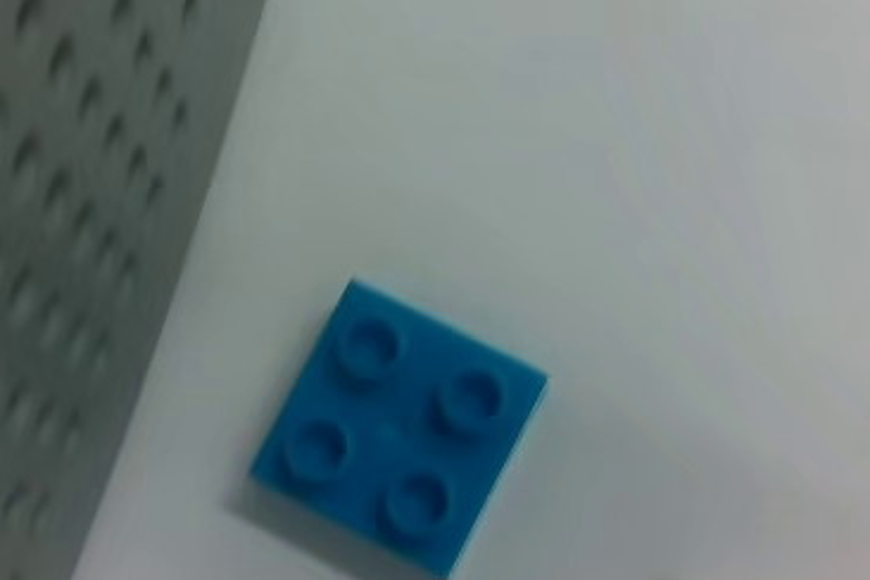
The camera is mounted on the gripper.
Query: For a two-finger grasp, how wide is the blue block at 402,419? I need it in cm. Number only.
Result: 3.0
